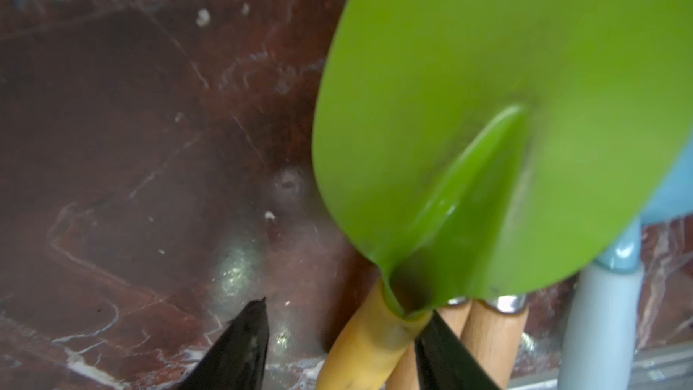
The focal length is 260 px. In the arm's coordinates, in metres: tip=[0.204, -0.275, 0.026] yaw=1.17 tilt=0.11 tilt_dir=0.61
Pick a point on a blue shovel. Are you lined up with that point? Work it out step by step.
Blue shovel: pixel (596, 329)
Where the gripper would land: (334, 272)
Gap right in the image ~ 0.119 m
Gap up in the image ~ -0.029 m
Image right, in the arm's axes = (cos(yaw), sin(yaw)) = (cos(1.17), sin(1.17)) = (0.390, 0.921)
Image up, in the arm's axes = (-sin(yaw), cos(yaw)) = (-0.921, 0.390)
Move = gap right * image right + gap up * image up = 0.119 * (0.390, 0.921) + (-0.029) * (-0.921, 0.390) = (0.073, 0.098) m
New position = tip + move = (0.204, -0.275) + (0.073, 0.098) = (0.277, -0.177) m
Length of the move = sqrt(0.073**2 + 0.098**2) = 0.122 m
Lined up (within 0.02 m)? 0.122 >= 0.02, so no
